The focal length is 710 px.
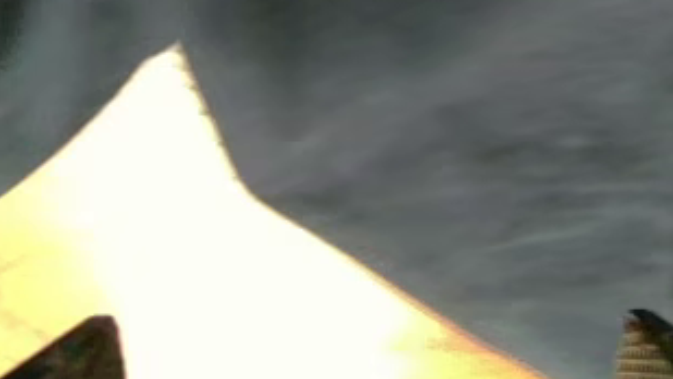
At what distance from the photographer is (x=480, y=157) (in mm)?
167

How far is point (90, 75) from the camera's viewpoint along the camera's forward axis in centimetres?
16.6

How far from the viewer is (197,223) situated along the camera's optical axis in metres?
0.19

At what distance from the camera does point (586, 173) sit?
168 millimetres

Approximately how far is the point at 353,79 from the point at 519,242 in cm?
6.2

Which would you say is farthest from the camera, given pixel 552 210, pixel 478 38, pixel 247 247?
pixel 247 247

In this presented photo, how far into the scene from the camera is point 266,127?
16.9 centimetres

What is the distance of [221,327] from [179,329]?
0.043 ft

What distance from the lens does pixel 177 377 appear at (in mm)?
237

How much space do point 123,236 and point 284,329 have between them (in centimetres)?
5.5

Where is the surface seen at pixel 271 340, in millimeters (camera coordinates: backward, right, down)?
(-221, -19, 45)

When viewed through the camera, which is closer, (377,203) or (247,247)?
(377,203)

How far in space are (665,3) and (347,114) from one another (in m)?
0.07

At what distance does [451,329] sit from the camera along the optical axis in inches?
8.18

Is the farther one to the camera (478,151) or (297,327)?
(297,327)

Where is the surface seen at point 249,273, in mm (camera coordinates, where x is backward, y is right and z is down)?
(-203, -24, 23)

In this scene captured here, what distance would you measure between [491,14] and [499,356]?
0.367ft

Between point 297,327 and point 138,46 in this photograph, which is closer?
point 138,46

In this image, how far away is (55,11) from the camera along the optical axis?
156mm

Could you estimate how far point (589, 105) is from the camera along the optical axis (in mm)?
156

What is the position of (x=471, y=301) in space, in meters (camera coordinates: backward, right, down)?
(-0.194, 0.037, 0.030)

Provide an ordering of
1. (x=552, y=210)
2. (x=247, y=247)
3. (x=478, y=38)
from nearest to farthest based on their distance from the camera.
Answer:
1. (x=478, y=38)
2. (x=552, y=210)
3. (x=247, y=247)
